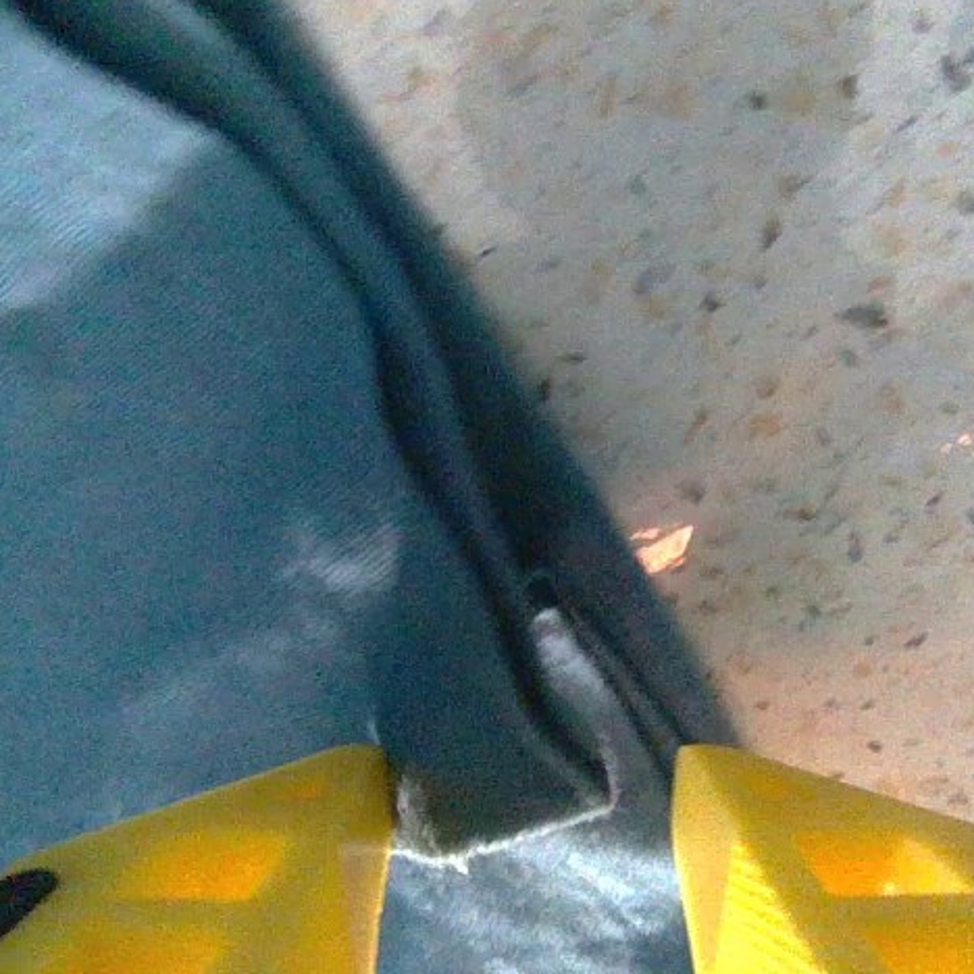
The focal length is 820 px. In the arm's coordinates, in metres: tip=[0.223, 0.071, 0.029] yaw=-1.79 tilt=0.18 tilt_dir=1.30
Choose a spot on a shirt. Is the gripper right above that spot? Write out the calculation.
Shirt: pixel (475, 777)
Spot straight below the gripper: (531, 783)
Gap right in the image ≈ -0.007 m
Gap up in the image ≈ -0.002 m
Image right, in the arm's axes = (cos(yaw), sin(yaw)) = (cos(-1.79), sin(-1.79)) = (-0.217, -0.976)
Image up, in the arm's axes = (-sin(yaw), cos(yaw)) = (0.976, -0.217)
Move = gap right × image right + gap up × image up = -0.007 × (-0.217, -0.976) + (-0.002) × (0.976, -0.217) = (0.000, 0.007) m
Goal = tip + move = (0.223, 0.071) + (0.000, 0.007) = (0.223, 0.078) m
Length of the move = √(0.000² + 0.007²) = 0.007 m
Lined up (within 0.02 m)? 0.007 < 0.02, so yes
